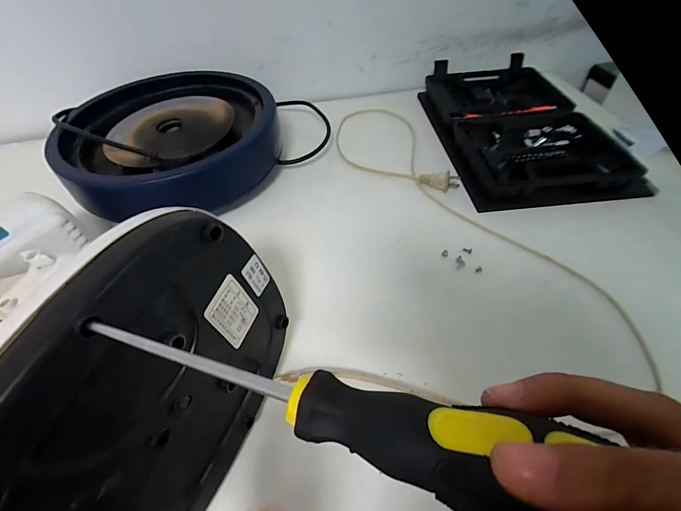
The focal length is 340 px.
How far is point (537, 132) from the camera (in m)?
0.537
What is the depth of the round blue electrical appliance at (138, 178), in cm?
51.4
